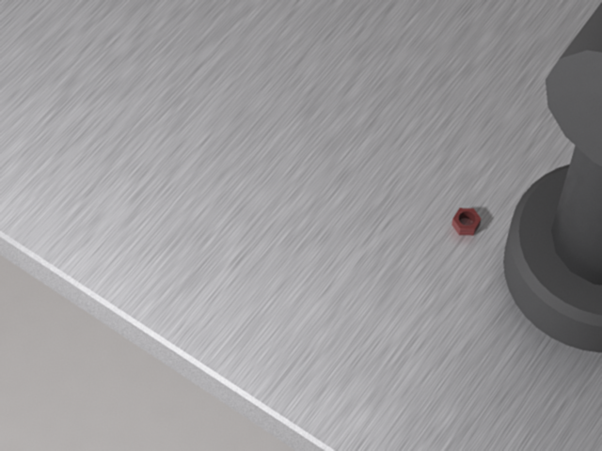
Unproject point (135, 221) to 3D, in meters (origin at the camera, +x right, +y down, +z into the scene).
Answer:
(-0.086, -0.002, 0.760)

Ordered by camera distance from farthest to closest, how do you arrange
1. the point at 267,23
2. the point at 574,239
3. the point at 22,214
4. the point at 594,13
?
the point at 267,23 > the point at 22,214 > the point at 574,239 > the point at 594,13

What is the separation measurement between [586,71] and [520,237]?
0.16 m

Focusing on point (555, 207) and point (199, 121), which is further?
point (199, 121)

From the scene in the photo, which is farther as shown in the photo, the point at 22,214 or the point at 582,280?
the point at 22,214

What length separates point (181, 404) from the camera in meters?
1.49

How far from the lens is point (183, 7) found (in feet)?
2.73

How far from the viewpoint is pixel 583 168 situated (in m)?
0.64

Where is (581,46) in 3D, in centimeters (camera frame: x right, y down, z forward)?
(10.8, -6.9, 56.0)

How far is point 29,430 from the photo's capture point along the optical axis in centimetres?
147.6

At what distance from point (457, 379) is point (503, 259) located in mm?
69

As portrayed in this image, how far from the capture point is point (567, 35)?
82.2 centimetres

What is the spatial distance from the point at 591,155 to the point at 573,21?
245 millimetres

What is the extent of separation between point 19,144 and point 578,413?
0.33 meters

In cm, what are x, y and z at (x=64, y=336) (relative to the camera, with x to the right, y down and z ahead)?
(-24.9, 11.7, 153.1)

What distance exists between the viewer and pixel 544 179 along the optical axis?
730 mm

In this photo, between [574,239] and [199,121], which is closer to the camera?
[574,239]

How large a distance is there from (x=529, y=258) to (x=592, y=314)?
0.04 metres

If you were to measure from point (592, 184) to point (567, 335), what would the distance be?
99mm

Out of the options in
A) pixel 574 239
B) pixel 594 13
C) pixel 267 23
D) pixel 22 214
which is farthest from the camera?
pixel 267 23

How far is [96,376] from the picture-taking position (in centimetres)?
150.7

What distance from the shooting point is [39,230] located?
0.76 meters

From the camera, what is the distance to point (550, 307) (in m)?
0.70
